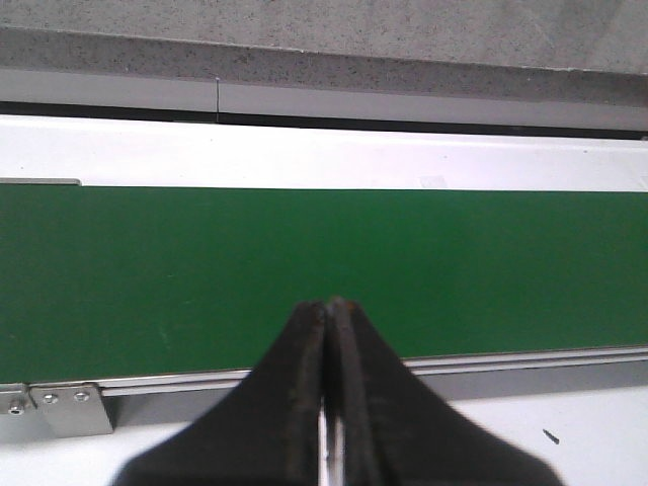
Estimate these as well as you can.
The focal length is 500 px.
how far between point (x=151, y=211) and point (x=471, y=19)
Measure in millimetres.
437
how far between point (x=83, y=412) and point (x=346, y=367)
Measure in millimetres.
256
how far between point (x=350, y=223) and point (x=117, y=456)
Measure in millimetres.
215
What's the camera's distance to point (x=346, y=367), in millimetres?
89
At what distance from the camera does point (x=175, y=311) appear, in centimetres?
30.3
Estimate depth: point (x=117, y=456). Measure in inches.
12.0
